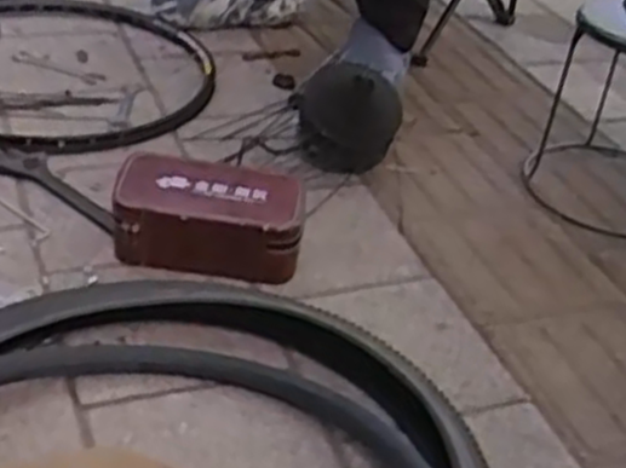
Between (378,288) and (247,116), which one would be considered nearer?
(378,288)

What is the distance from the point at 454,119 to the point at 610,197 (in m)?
0.329

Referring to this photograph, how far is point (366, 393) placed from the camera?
1048mm

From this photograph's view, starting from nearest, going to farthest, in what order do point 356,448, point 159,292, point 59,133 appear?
point 356,448
point 159,292
point 59,133

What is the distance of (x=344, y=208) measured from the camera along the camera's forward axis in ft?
4.419

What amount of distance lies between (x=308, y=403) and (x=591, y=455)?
0.312 m

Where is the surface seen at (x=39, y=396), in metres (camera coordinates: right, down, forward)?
(-0.288, 0.171, 1.022)

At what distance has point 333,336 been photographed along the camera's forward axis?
107.0cm

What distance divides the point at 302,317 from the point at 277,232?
12.4 cm

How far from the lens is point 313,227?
1.285m

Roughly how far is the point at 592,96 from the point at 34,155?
96.2cm

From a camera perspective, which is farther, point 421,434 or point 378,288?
point 378,288

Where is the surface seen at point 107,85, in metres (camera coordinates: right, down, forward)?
(-0.337, -0.243, 1.604)

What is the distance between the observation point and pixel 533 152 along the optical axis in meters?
1.549

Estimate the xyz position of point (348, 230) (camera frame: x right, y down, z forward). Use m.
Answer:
(0.047, -0.005, 1.288)

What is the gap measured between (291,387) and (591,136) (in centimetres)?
81.2

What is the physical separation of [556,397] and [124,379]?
0.484 meters

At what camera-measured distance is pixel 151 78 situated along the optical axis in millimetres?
1647

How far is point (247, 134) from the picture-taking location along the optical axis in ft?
4.832

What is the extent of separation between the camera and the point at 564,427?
3.463 ft

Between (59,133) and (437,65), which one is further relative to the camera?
(437,65)

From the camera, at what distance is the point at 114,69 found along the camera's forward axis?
166.7 cm

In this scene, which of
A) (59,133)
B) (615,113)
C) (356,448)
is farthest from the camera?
(615,113)
